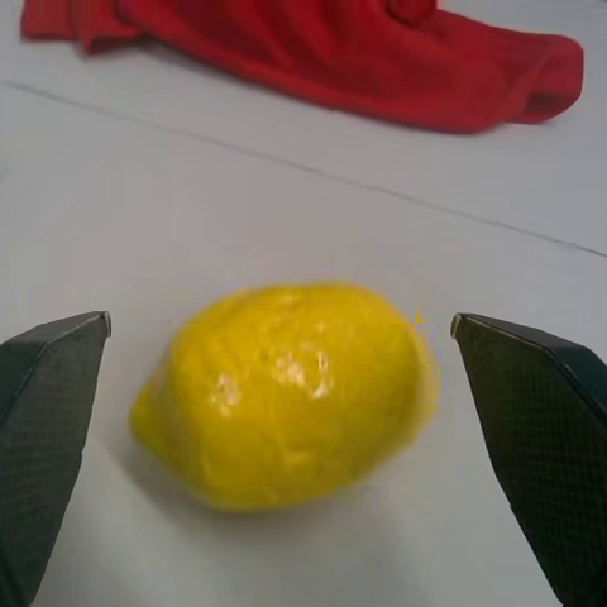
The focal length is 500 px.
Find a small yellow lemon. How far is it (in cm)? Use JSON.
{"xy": [285, 393], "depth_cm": 10.3}
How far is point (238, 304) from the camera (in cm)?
12.0
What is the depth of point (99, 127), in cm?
25.7
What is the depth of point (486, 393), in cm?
8.9
